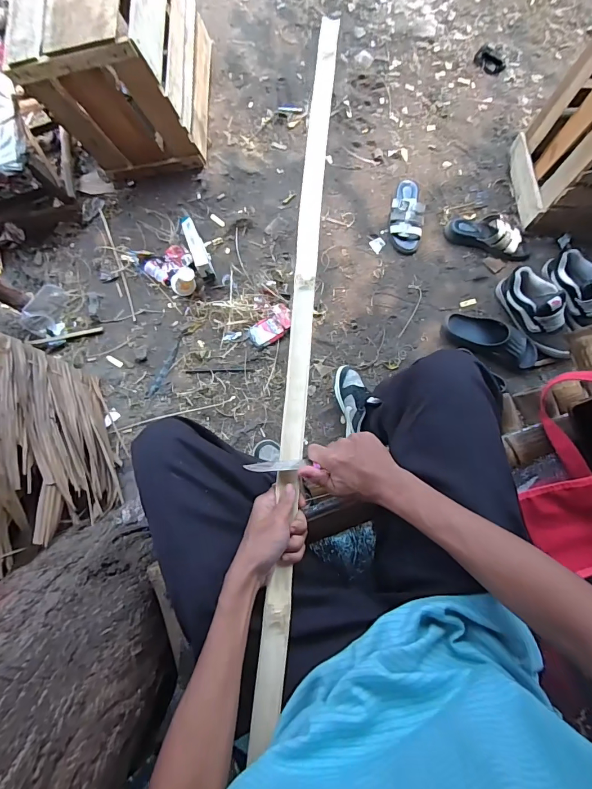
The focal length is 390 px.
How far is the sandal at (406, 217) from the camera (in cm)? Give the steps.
Edges: (410, 180), (402, 254)
True size ≈ 23.1 cm
Apparent size = √((410 - 402)² + (254 - 180)²) = 74 px
Distance = focal length × true size / apparent size = 390 × 23.1 / 74 = 121.7 cm
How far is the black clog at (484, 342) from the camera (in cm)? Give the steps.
Edges: (444, 321), (538, 358)
True size ≈ 28.3 cm
Apparent size = √((538 - 444)² + (358 - 321)²) = 101 px
Distance = focal length × true size / apparent size = 390 × 28.3 / 101 = 109.3 cm
